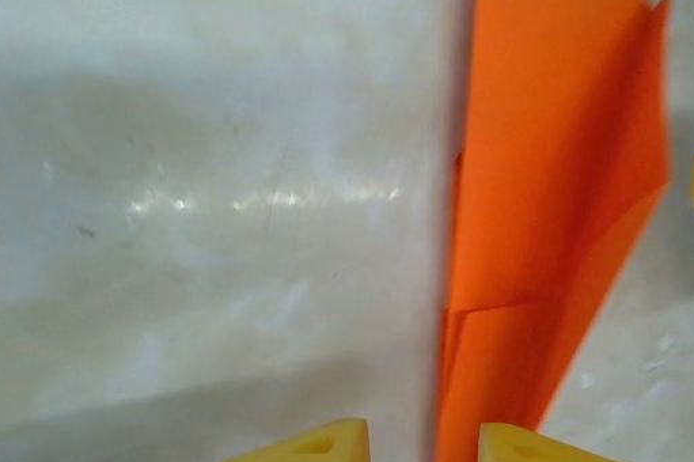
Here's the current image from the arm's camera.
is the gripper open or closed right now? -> It's open, with a gap between the two fingertips.
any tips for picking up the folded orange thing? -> Pinch it lightly at a raised fold so it doesn't get crushed or torn.
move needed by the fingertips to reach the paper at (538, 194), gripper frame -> 3 cm to the right / 2 cm up / 7 cm forward.
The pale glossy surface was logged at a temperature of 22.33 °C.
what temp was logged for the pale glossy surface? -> 22.33 °C
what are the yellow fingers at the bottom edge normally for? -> They're gripper fingers, used for grasping and holding objects.
